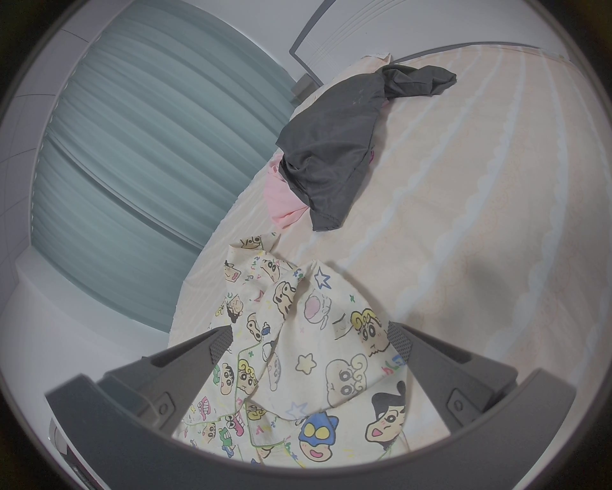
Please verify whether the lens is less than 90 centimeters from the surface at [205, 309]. Yes.
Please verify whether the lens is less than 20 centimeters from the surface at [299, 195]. No.
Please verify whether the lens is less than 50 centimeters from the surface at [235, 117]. No.
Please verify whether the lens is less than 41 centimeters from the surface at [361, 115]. Yes.
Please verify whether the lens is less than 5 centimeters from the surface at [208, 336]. No.
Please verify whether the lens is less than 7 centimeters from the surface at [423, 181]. No.
